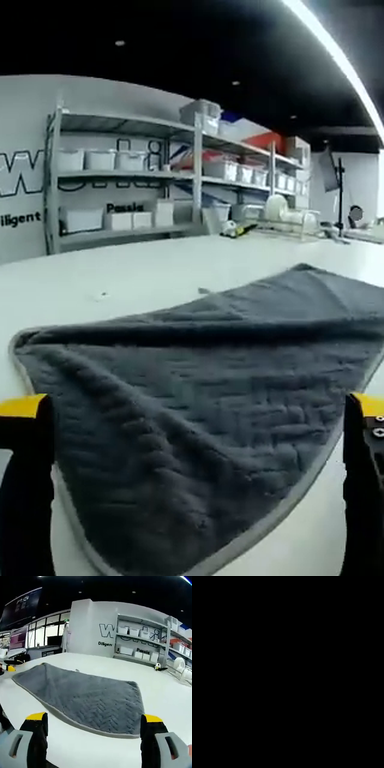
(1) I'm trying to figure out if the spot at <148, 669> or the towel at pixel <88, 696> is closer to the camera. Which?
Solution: The towel at pixel <88, 696> is closer to the camera.
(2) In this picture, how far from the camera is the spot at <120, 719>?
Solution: Looks like 20.2 centimetres.
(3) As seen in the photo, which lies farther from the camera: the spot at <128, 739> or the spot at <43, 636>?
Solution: That would be the spot at <43, 636>.
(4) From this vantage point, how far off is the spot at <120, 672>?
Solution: About 63.2 centimetres.
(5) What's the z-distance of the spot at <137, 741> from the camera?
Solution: It's about 14.0 centimetres away.
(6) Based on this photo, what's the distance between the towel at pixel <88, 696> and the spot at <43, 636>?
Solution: I get 501.2 centimetres.
